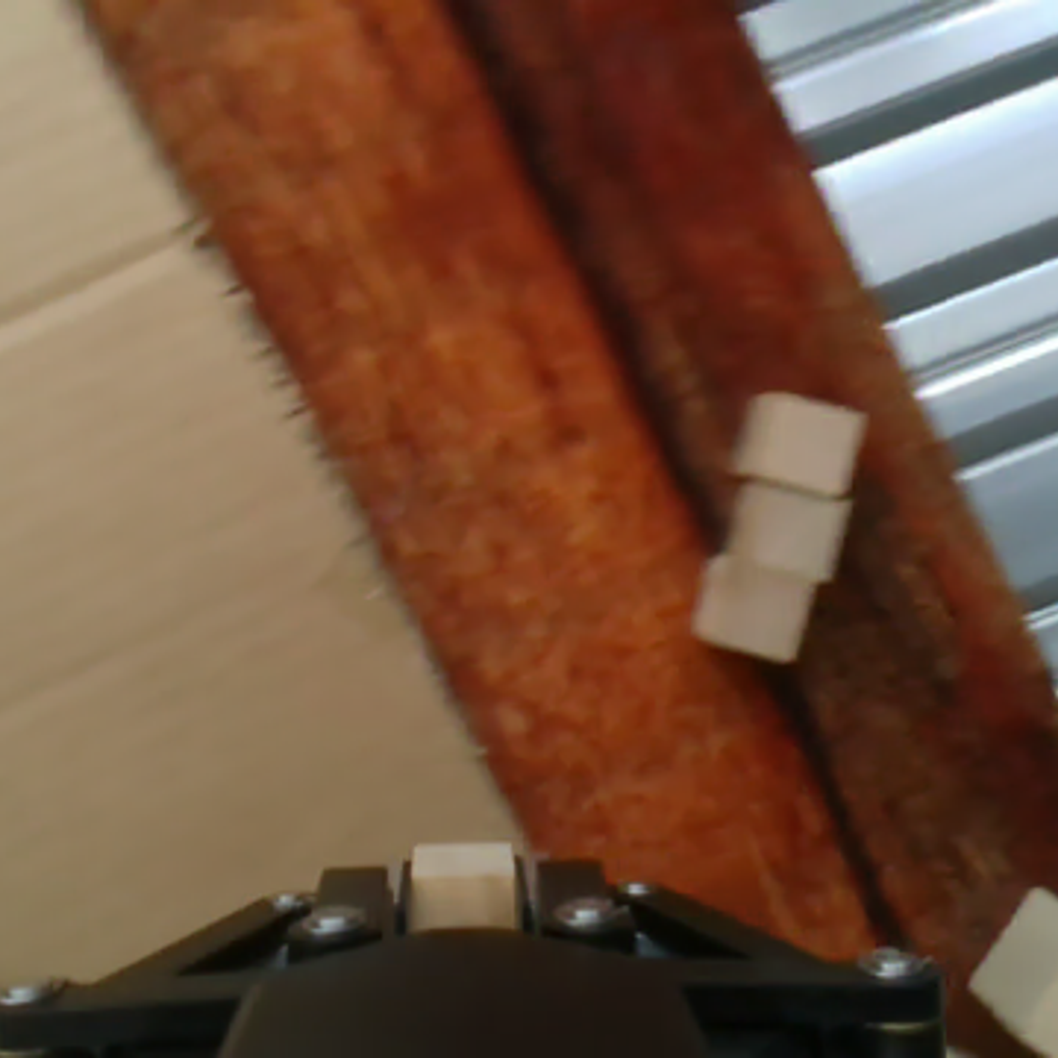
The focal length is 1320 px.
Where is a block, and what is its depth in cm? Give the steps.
Position in the image: (800, 442)
Edges: (744, 429), (852, 456)
Span in pixels = sqrt((852 - 744)^2 + (456 - 429)^2) = 111 px
Real span ≈ 2.5 cm
Depth = focal length * real span / span in pixels = 1320 * 2.5 / 111 = 29.7 cm
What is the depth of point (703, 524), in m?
0.32
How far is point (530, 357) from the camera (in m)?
0.31
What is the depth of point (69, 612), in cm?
30.1
